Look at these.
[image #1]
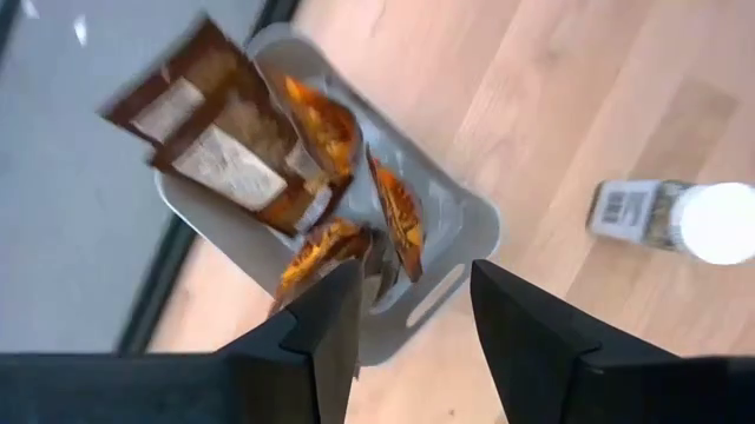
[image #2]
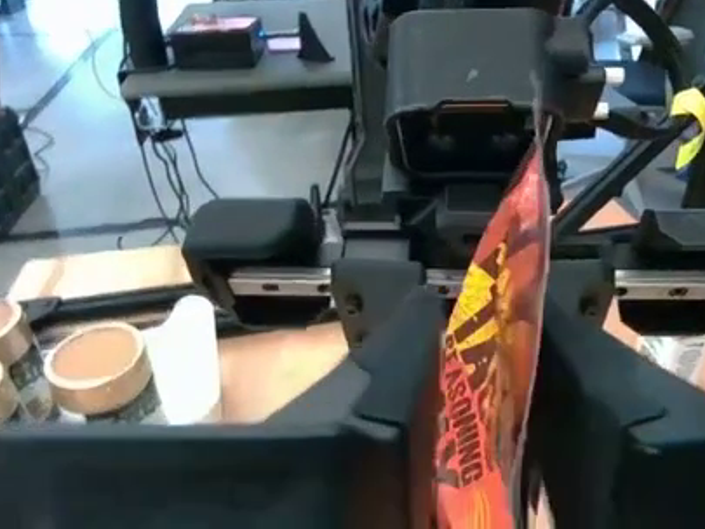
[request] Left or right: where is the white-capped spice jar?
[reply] left
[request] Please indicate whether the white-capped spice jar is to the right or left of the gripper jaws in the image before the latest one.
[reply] right
